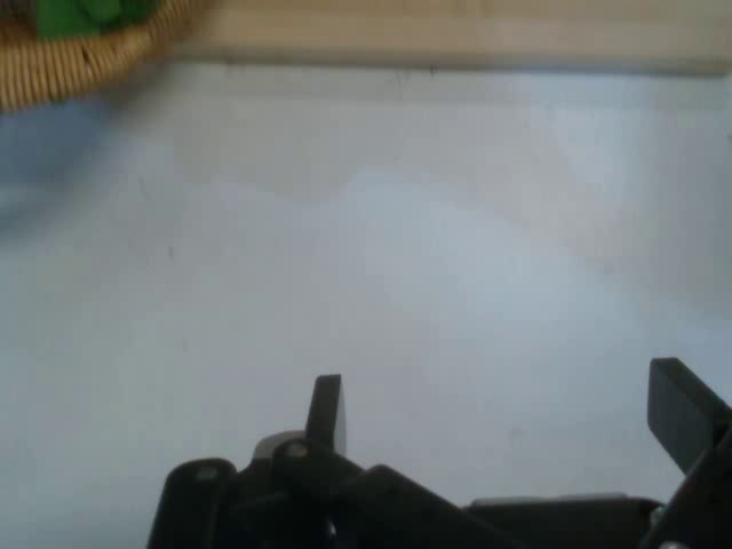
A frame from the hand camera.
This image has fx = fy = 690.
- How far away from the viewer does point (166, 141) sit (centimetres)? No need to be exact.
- Somewhere near 37 centimetres.
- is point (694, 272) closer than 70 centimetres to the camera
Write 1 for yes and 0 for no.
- 1
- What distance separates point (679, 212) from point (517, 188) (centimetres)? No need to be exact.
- approx 9 centimetres
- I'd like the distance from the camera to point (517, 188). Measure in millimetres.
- Point (517, 188) sits about 382 millimetres away.
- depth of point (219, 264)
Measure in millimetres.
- Somewhere near 364 millimetres.
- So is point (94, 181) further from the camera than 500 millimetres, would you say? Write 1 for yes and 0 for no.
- 0
